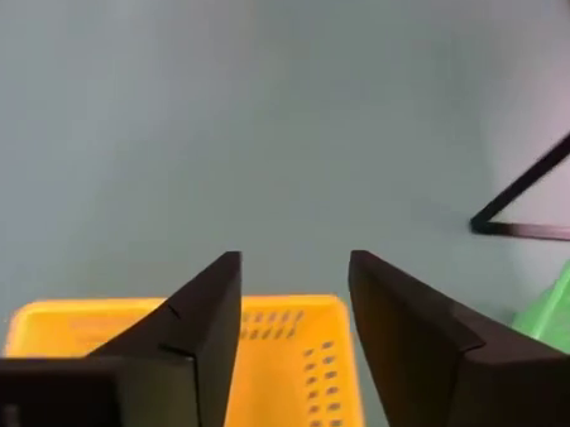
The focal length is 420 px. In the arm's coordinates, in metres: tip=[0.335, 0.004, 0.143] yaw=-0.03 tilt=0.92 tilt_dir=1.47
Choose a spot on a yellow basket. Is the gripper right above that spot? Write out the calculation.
Yellow basket: pixel (296, 384)
Spot straight below the gripper: (262, 375)
Offset right in the picture ≈ 0.019 m
Offset up in the picture ≈ -0.004 m
Picture right, in the arm's axes = (cos(yaw), sin(yaw)) = (cos(-0.03), sin(-0.03)) = (1.000, -0.030)
Picture up, in the arm's axes = (-sin(yaw), cos(yaw)) = (0.030, 1.000)
Move = offset right * picture right + offset up * picture up = 0.019 * (1.000, -0.030) + (-0.004) * (0.030, 1.000) = (0.019, -0.005) m
Target = tip + move = (0.335, 0.004) + (0.019, -0.005) = (0.354, -0.001) m
Length of the move = sqrt(0.019^2 + (-0.005)^2) = 0.01965 m
Lined up (within 0.02 m)? 0.01965 < 0.02, so yes
